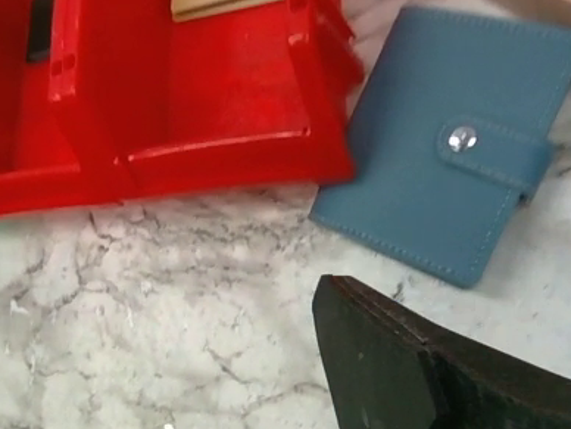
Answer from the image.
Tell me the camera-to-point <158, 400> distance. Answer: Around 32.1 centimetres
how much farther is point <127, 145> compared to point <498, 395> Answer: Around 22.6 centimetres
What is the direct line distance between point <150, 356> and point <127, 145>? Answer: Around 11.1 centimetres
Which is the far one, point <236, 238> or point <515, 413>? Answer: Point <236, 238>
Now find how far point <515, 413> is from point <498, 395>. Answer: Around 0.7 centimetres
